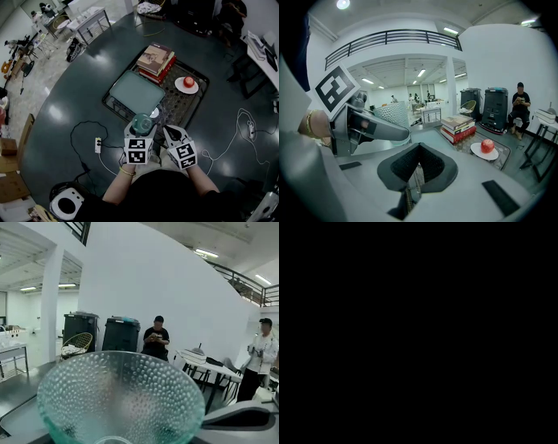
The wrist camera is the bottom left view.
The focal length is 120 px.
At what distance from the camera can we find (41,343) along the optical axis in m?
1.970

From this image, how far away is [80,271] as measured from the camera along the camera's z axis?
4.088m

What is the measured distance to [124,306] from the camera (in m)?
2.767

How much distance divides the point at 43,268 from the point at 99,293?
266.7 centimetres

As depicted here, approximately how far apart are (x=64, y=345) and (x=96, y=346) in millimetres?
882

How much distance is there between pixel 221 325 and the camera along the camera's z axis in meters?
2.640

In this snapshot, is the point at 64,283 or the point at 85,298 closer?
the point at 85,298

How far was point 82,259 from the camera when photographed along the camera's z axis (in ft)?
8.975

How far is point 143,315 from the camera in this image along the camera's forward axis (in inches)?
108.06

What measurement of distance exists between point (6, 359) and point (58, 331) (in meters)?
4.748

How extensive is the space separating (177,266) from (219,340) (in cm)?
182.3

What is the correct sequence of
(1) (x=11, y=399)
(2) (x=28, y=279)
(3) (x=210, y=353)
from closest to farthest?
(1) (x=11, y=399)
(3) (x=210, y=353)
(2) (x=28, y=279)

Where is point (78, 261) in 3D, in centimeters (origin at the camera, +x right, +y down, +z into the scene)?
(-137.2, -184.2, 269.7)

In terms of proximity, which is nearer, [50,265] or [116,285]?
[50,265]

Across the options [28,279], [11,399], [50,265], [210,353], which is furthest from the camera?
[28,279]

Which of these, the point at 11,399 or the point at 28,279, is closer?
the point at 11,399

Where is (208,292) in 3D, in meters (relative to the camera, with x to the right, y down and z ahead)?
(1.502, -0.916, 2.650)

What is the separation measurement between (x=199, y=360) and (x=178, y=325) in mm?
1466

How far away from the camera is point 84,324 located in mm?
2094

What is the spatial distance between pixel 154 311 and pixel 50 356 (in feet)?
7.800

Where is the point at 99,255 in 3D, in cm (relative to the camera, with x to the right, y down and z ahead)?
(-86.9, -195.0, 278.3)

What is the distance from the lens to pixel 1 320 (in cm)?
389.3

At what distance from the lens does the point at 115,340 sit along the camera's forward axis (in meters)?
2.031
